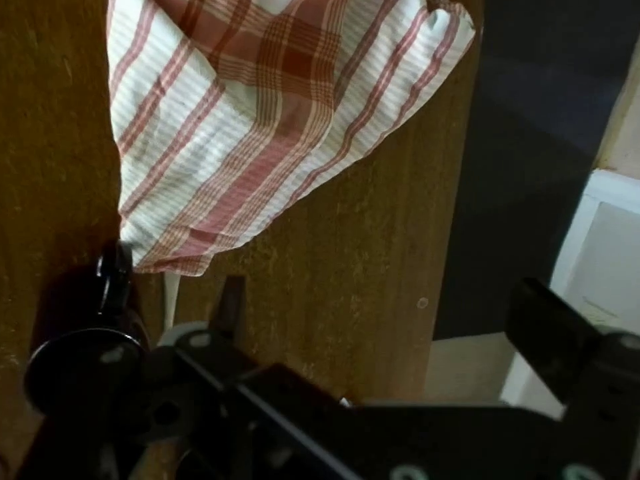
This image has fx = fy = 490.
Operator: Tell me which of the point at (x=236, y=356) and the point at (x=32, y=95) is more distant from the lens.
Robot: The point at (x=32, y=95).
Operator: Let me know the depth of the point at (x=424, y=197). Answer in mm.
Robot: Approx. 503 mm.
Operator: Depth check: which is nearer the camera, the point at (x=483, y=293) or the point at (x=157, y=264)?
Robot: The point at (x=157, y=264).
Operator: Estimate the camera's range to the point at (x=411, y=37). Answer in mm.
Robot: Approx. 367 mm.
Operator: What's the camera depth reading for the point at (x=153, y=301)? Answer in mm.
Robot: Approx. 420 mm.
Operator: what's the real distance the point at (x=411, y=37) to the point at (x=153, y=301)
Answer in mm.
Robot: Approx. 299 mm.
